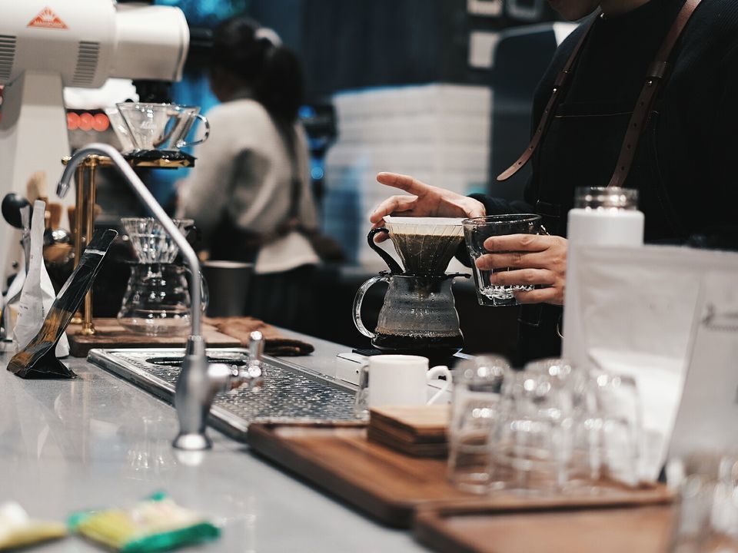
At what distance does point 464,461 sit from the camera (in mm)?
1196

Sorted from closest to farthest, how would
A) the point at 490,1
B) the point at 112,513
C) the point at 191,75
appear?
1. the point at 112,513
2. the point at 490,1
3. the point at 191,75

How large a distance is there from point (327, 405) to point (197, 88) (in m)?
6.26

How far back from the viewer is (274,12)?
21.1ft

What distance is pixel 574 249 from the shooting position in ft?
4.20

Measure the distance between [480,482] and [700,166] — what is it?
944mm

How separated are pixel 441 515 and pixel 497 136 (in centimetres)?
379

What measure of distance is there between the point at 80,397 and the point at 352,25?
3918 millimetres

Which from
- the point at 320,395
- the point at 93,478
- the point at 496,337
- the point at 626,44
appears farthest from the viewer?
the point at 496,337

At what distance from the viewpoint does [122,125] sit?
93.2 inches

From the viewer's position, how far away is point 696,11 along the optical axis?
1944 millimetres

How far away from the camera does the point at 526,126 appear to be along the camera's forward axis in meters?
4.55

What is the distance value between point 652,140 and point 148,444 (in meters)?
1.02

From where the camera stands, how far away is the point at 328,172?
5.75 meters

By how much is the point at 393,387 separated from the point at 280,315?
2.66 meters

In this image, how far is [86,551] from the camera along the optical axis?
1.05m

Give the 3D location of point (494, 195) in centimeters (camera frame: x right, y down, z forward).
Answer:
(51, -33, 461)

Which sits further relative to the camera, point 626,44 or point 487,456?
point 626,44

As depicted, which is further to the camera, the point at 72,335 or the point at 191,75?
the point at 191,75

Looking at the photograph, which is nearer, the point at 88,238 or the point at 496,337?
the point at 88,238

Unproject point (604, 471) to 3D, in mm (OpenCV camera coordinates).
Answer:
(251, 208, 1209)

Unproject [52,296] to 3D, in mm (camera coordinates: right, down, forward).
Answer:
(-624, 39, 2234)

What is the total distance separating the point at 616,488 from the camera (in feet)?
3.89
